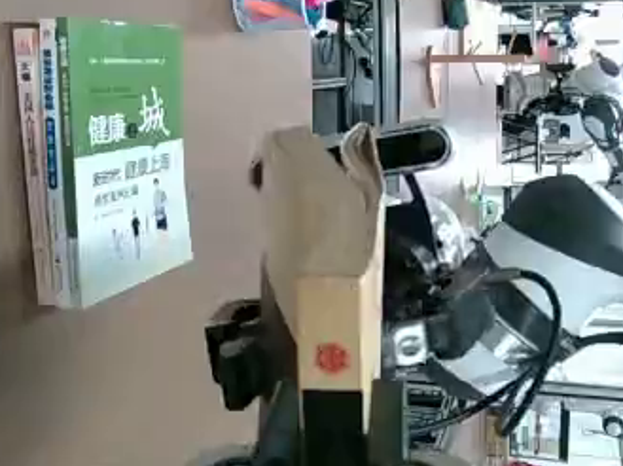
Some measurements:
Depth order question: does the point at column 430, row 101 come after the book @ column 326, row 264 going away from the camera? (yes/no)
Yes
How far is the point at column 192, row 368 from the book @ column 326, row 264 in inches?
31.8 in
Say how far the point at column 19, row 398 is from the point at column 27, row 430. Answer in inches.
1.2 in
Between the point at column 192, row 368 and the point at column 27, row 430, which is nearer the lens?
The point at column 27, row 430
